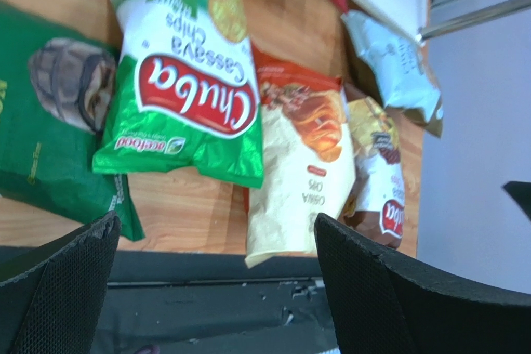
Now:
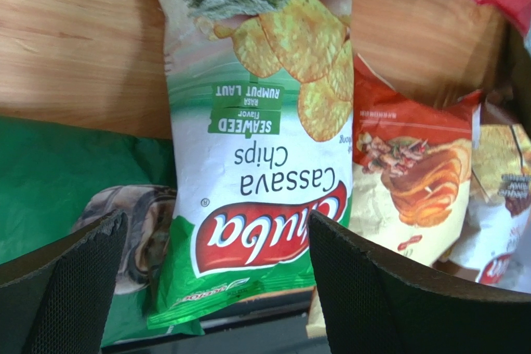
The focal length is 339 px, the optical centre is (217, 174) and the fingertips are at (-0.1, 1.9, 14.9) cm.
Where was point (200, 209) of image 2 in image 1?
[141, 49]
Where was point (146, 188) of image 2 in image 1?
[96, 49]
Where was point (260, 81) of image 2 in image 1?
out of view
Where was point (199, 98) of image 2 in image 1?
out of view
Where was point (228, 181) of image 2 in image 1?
[162, 35]
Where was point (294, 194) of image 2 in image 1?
[213, 69]
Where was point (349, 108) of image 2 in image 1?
[245, 31]
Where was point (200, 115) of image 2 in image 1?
out of view
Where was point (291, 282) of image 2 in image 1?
[222, 176]
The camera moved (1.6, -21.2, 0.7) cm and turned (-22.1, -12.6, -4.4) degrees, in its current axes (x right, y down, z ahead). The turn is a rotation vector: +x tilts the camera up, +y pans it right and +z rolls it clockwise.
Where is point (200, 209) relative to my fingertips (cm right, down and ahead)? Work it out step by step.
Match in image 1: (141, 49)
Lens distortion: small
With the camera's turn undone = (141, 49) rotated by (22.1, 12.6, 4.4) degrees = (226, -133)
Shift in y = -133 − 209 = -342 px
Pixels from centre = -133 − 174 = -307 px
Depth = (focal length × move down − pixels from centre × move ahead) / shift = (339 × (-21.2) − (-307) × 0.7) / (-342) = (-7186.8 − (-214.9)) / (-342) = -6971.9 / (-342) = 20.4 cm
Right of the camera = (x − centre x) × depth / focal length = (200 − 217) × 20.4 / 339 = -1.0 cm
Down from the camera = (y − centre y) × depth / focal length = (209 − 174) × 20.4 / 339 = 2.1 cm
From the fingertips = (right, down, depth) − fingertips = (-1.0, 2.1, 20.4) − (-0.1, 1.9, 14.9) = (-0.9, 0.2, 5.5) cm
Between the fingers? no
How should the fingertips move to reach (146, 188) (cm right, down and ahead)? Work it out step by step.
Match in image 1: (96, 49)
Lens distortion: small
With the camera's turn undone = (96, 49) rotated by (22.1, 12.6, 4.4) degrees = (173, -130)
Shift in y = -130 − 188 = -318 px
Pixels from centre = -130 − 174 = -304 px
Depth = (focal length × move down − pixels from centre × move ahead) / shift = (339 × (-21.2) − (-304) × 0.7) / (-318) = (-7186.8 − (-212.8)) / (-318) = -6974 / (-318) = 21.9 cm
Right of the camera = (x − centre x) × depth / focal length = (146 − 217) × 21.9 / 339 = -4.6 cm
Down from the camera = (y − centre y) × depth / focal length = (188 − 174) × 21.9 / 339 = 0.9 cm
From the fingertips = (right, down, depth) − fingertips = (-4.6, 0.9, 21.9) − (-0.1, 1.9, 14.9) = (-4.5, -1.0, 7.0) cm
Between the fingers? no
